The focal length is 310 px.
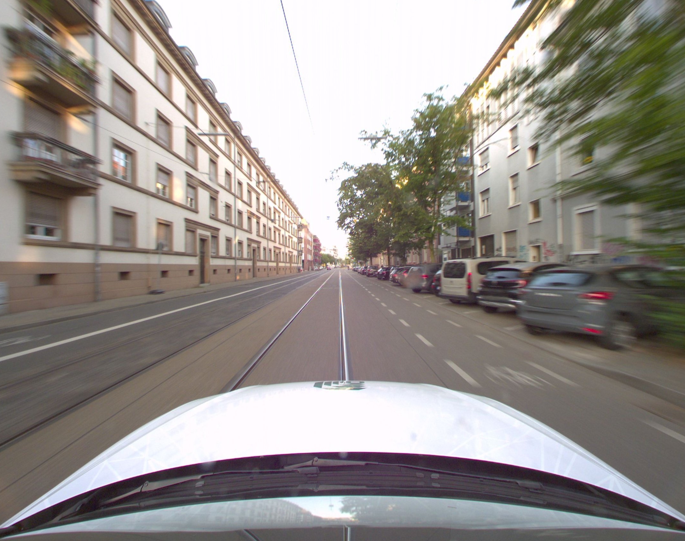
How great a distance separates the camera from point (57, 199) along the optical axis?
37.7 ft

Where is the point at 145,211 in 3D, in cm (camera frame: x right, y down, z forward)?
(-1076, -319, 1650)

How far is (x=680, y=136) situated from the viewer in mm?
4156

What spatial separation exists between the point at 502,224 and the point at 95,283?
22580 mm

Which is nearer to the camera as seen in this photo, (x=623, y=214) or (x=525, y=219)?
(x=623, y=214)

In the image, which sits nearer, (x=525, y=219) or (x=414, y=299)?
(x=414, y=299)

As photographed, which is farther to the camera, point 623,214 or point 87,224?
point 87,224

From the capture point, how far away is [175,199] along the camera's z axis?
1969 centimetres

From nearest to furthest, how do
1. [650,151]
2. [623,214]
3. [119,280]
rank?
[650,151], [623,214], [119,280]

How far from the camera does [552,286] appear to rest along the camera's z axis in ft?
20.1

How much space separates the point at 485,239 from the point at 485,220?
4.70 feet

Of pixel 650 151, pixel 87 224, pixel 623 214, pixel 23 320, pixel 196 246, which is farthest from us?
pixel 196 246

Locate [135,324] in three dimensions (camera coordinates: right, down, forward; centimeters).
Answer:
(-556, 142, 818)

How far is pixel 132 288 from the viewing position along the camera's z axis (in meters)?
15.5

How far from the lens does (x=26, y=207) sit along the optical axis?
10.2 meters

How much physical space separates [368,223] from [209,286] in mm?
16669

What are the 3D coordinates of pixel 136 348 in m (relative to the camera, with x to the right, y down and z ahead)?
(-3.84, 1.42, 5.72)

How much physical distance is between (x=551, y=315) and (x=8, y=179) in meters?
15.6

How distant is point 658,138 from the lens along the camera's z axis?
161 inches

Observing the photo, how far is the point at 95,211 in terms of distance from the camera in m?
13.1

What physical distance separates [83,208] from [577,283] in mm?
16668

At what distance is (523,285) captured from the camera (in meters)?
6.85

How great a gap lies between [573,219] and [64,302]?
2152 centimetres
